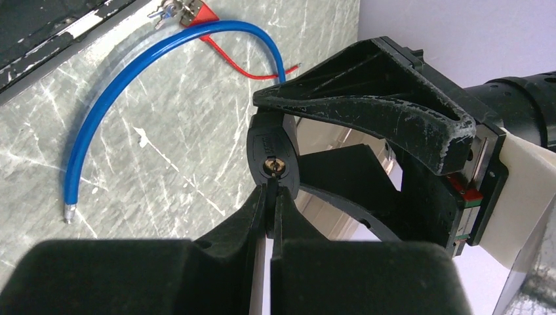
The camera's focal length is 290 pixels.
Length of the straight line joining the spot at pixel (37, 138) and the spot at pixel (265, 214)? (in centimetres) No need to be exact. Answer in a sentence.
The estimated distance from the spot at pixel (265, 214) to the spot at pixel (37, 138) is 28 cm.
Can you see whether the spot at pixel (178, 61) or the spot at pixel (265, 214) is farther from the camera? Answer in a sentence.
Seen from the camera, of the spot at pixel (178, 61) and the spot at pixel (265, 214) the further one is the spot at pixel (178, 61).
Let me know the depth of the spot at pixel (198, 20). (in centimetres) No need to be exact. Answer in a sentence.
In camera coordinates, the spot at pixel (198, 20) has a depth of 31 cm.
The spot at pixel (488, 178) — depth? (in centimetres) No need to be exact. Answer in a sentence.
The distance from the camera to the spot at pixel (488, 178) is 11 cm.
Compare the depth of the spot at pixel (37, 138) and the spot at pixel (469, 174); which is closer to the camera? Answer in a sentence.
Between the spot at pixel (37, 138) and the spot at pixel (469, 174), the lens is nearest to the spot at pixel (469, 174).
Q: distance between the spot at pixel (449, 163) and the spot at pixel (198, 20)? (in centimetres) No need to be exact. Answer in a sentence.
Taking depth into account, the spot at pixel (449, 163) and the spot at pixel (198, 20) are 30 cm apart.
